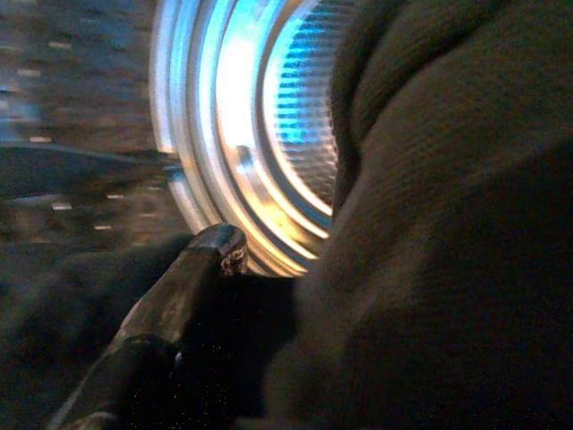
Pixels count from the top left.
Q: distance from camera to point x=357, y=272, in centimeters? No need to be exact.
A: roughly 6 centimeters
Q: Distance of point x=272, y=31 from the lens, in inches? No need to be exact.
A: roughly 18 inches
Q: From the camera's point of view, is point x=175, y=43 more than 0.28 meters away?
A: yes
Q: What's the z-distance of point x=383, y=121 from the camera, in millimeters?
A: roughly 64 millimeters
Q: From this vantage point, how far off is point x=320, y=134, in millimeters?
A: roughly 494 millimeters
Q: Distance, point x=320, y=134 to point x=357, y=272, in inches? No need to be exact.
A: roughly 18 inches
